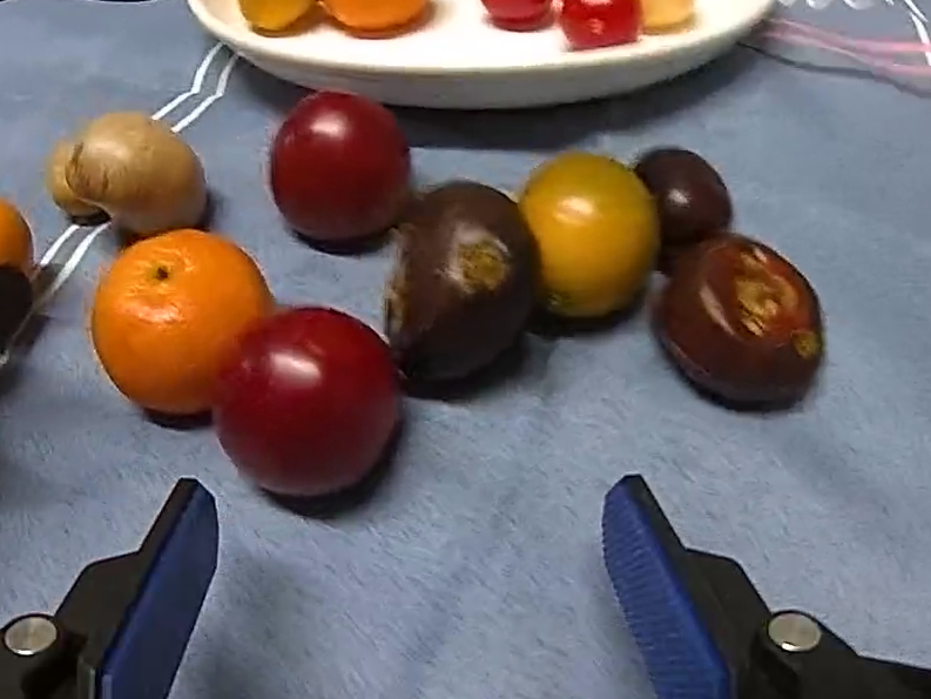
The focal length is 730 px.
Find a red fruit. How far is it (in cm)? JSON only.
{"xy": [309, 384], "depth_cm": 13.0}
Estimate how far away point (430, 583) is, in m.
0.134
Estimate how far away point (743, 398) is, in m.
0.150
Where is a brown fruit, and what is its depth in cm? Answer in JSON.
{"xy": [733, 316], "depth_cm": 14.6}
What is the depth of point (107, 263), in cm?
21.0
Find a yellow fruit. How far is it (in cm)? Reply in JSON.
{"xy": [589, 215], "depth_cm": 15.6}
